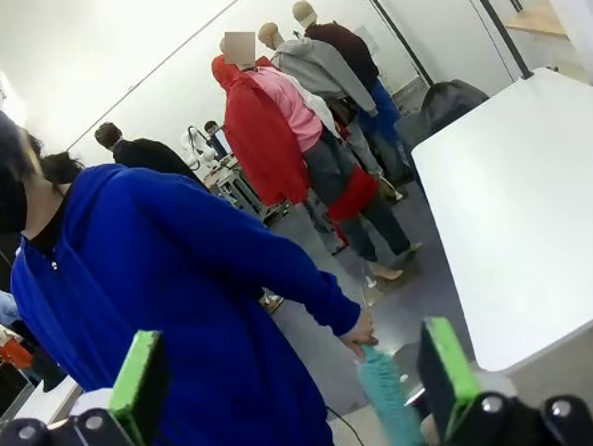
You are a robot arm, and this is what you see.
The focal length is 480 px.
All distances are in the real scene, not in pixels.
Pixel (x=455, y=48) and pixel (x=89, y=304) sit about 349 centimetres from each other.
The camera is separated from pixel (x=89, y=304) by 75 centimetres.
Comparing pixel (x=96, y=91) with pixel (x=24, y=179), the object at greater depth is pixel (x=96, y=91).
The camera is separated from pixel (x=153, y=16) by 528 centimetres.
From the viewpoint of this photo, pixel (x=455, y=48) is 346 centimetres away.
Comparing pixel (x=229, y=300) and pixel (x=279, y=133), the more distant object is pixel (x=279, y=133).
